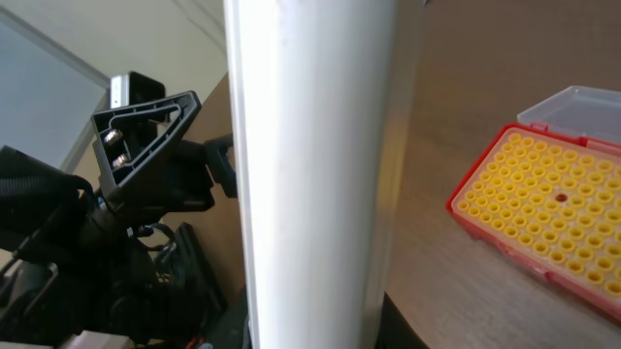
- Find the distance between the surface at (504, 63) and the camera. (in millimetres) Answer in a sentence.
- The surface at (504, 63) lies at roughly 333 mm from the camera.
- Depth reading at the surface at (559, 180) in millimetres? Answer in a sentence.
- The depth of the surface at (559, 180) is 202 mm.
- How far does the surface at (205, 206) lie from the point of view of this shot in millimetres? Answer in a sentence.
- From the viewpoint of this photo, the surface at (205, 206) is 286 mm away.
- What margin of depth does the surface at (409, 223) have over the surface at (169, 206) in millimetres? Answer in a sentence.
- The depth gap between the surface at (169, 206) and the farther surface at (409, 223) is 56 mm.
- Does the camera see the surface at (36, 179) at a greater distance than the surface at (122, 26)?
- no
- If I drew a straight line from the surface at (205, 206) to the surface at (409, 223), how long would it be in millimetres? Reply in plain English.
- Straight-line distance, the surface at (205, 206) to the surface at (409, 223): 196 mm.
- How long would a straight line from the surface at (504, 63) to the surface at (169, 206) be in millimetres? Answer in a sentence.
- The distance from the surface at (504, 63) to the surface at (169, 206) is 359 mm.
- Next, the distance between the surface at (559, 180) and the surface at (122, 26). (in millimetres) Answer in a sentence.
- In the real scene, the surface at (559, 180) and the surface at (122, 26) are separated by 1606 mm, point to point.
